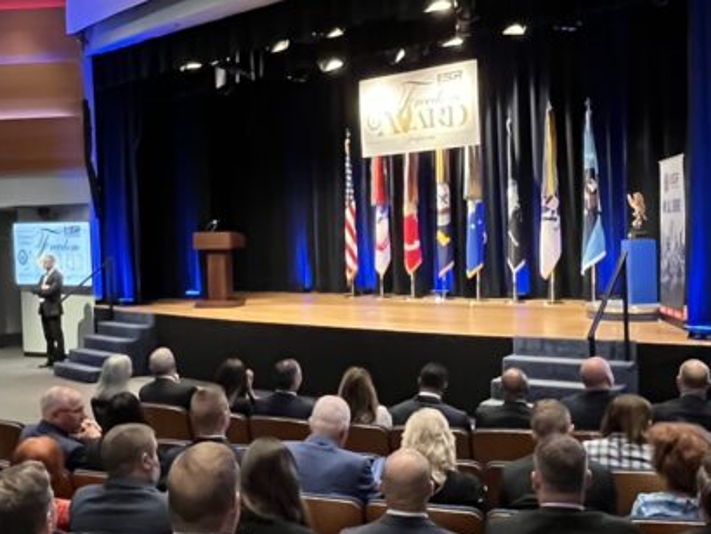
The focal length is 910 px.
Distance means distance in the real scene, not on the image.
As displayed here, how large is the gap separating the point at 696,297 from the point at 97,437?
17.6 ft

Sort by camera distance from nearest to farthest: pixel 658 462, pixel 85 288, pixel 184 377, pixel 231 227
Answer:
pixel 658 462 → pixel 184 377 → pixel 85 288 → pixel 231 227

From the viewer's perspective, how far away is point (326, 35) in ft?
33.9

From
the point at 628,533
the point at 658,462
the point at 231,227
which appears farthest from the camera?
the point at 231,227

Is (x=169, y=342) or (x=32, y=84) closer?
(x=169, y=342)

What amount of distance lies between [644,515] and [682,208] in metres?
6.78

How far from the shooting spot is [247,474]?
9.92 feet

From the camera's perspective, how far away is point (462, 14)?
10.5 meters

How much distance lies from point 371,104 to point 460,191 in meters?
1.94

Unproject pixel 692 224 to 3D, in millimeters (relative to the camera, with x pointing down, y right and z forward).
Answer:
(-369, 2919, 7937)

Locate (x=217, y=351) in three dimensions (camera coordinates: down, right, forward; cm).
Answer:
(99, -163, 1081)

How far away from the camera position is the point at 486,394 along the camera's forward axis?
8.36 metres

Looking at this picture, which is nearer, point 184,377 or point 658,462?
point 658,462

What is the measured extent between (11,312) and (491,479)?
14281mm

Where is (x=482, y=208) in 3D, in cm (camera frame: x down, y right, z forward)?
(-87, 189, 1361)

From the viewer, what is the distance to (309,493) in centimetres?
387

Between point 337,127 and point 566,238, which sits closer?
point 566,238

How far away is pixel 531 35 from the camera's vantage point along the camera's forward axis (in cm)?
1297

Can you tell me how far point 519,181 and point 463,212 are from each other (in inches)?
47.2

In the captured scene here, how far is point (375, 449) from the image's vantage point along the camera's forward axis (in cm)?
502

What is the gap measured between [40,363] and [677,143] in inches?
391

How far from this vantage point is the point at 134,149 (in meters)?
13.8

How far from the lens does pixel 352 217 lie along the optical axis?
14.9 metres
